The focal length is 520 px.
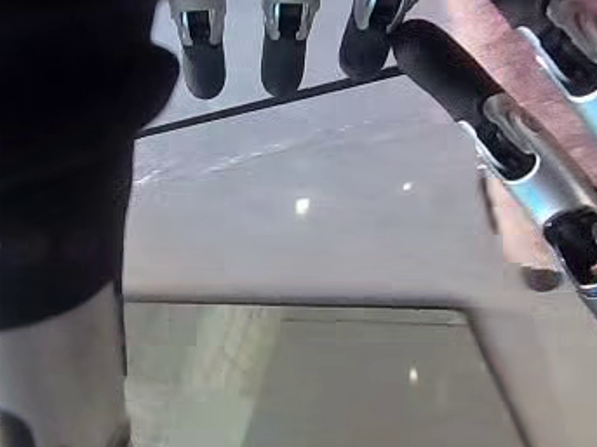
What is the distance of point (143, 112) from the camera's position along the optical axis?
0.207ft

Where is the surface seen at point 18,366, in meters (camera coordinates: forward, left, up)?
(0.059, 0.034, -0.017)

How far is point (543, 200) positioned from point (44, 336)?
0.393 ft

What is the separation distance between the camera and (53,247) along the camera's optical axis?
0.057 meters

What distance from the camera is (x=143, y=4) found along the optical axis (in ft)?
0.183

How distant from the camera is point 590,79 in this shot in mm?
131

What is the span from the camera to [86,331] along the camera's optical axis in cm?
6.3

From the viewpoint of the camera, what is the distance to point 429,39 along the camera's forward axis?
0.145m

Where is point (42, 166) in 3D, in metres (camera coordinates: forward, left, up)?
(0.053, 0.027, 0.006)

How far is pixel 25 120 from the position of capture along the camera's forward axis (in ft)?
0.162

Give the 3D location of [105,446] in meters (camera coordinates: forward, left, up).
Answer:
(0.074, 0.028, -0.033)

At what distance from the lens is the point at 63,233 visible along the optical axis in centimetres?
5.7

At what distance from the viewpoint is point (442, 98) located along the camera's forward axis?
146mm

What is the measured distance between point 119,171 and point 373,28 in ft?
0.347
